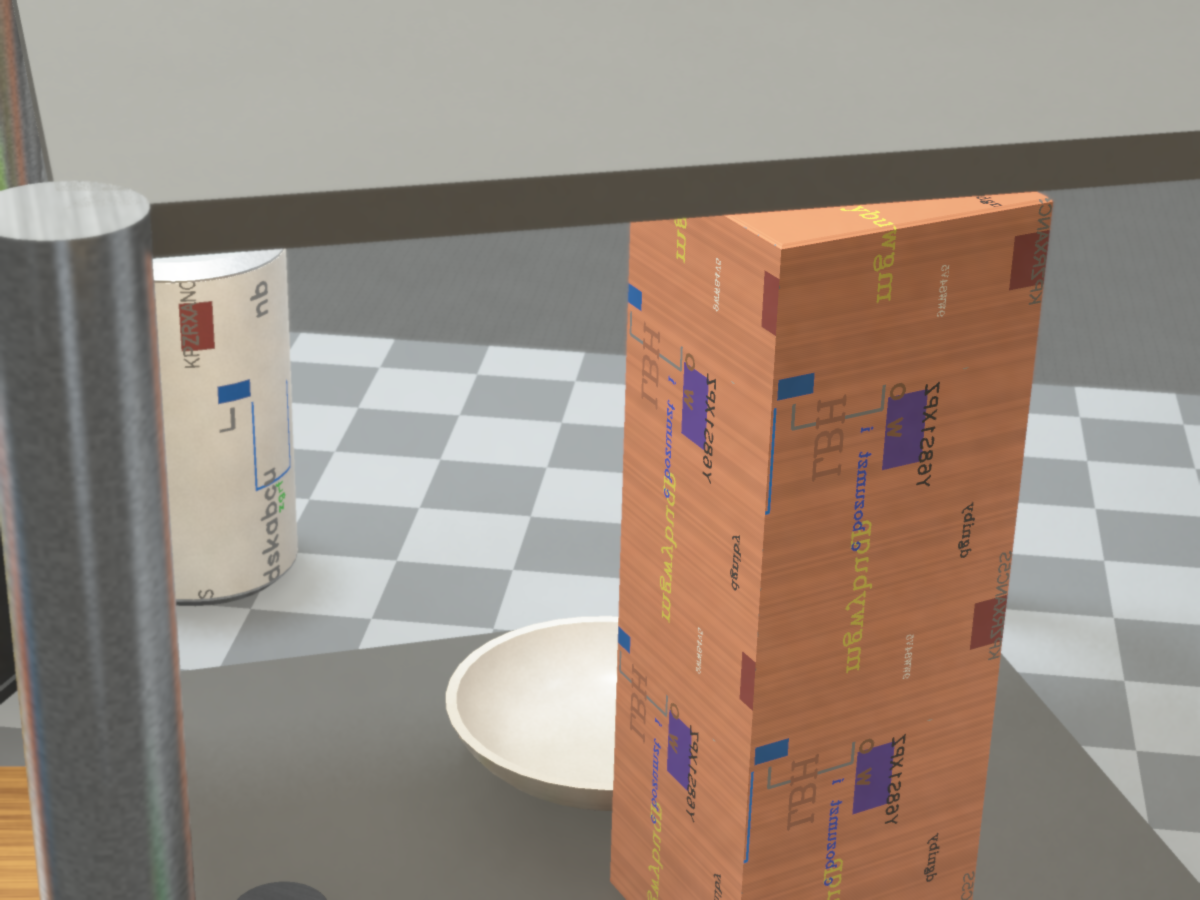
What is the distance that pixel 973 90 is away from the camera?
311 millimetres

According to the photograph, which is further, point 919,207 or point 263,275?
point 263,275

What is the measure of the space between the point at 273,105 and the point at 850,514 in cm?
23.9

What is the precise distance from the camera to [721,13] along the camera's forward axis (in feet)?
1.134

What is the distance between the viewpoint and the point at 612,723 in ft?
2.194

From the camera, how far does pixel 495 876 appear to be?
606mm

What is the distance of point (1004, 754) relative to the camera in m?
0.666

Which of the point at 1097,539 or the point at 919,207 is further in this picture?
the point at 1097,539

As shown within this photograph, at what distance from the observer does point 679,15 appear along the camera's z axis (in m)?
0.344

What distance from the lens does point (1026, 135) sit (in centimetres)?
29.3

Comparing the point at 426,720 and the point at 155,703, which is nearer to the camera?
the point at 155,703

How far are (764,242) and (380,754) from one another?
0.249 m

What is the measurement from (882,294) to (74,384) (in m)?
0.259

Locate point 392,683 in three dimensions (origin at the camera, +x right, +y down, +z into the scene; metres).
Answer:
(-0.064, 0.072, 0.694)

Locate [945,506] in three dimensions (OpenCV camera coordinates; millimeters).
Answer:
(80, 13, 519)

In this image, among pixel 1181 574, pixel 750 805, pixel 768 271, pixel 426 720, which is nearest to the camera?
pixel 768 271

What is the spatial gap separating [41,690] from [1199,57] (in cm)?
18.7

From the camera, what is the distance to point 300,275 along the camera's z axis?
2963 millimetres

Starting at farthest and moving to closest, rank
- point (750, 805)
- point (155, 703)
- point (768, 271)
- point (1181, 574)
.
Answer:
point (1181, 574) > point (750, 805) > point (768, 271) > point (155, 703)

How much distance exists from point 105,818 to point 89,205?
7.8 cm

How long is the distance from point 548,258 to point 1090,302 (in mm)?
723

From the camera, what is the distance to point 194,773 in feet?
2.123

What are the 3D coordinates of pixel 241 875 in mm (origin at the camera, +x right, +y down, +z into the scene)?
(-96, 114, 604)
